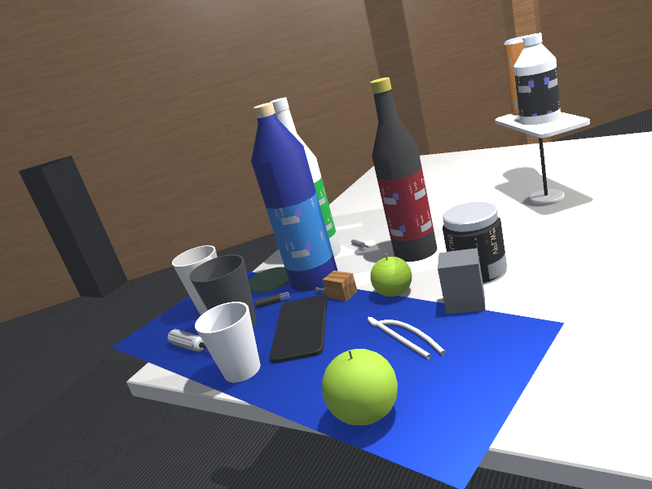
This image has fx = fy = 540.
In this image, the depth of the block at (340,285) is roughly 33.4 inches.
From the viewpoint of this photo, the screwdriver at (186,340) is 32.7 inches away.
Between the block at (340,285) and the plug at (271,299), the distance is 5.1 inches.
